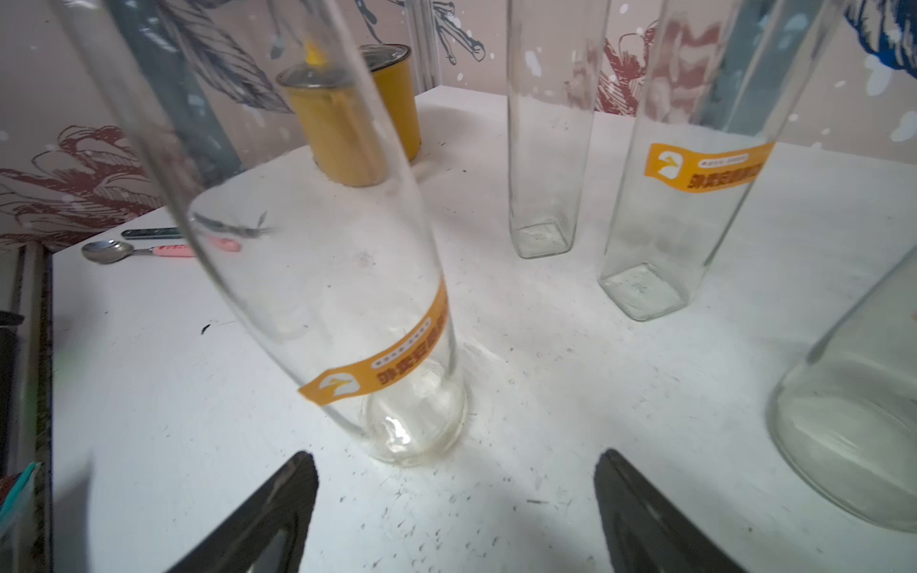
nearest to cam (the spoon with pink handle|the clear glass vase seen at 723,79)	clear glass vase
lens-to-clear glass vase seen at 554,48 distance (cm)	20.0
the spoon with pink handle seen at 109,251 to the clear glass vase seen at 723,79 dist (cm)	59.4
